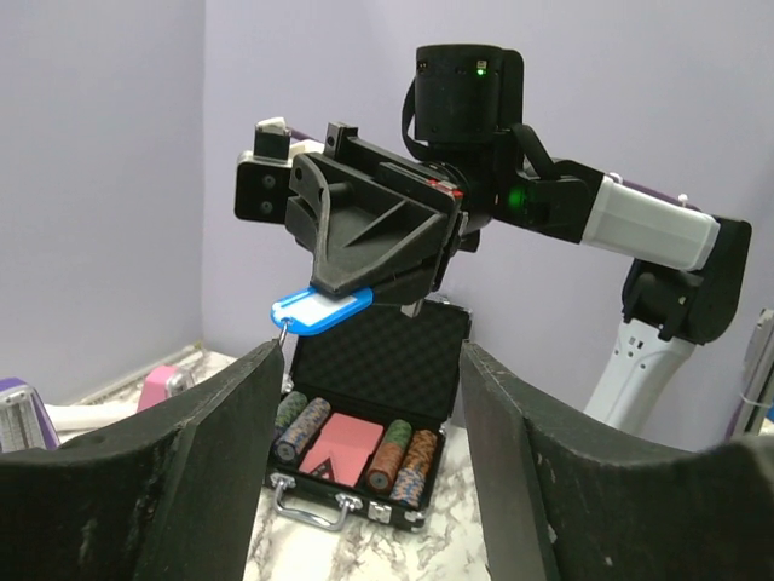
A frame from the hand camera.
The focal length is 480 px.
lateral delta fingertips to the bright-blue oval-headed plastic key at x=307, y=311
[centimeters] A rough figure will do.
left: 2 cm
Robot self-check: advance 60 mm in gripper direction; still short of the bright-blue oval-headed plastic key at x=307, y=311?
no
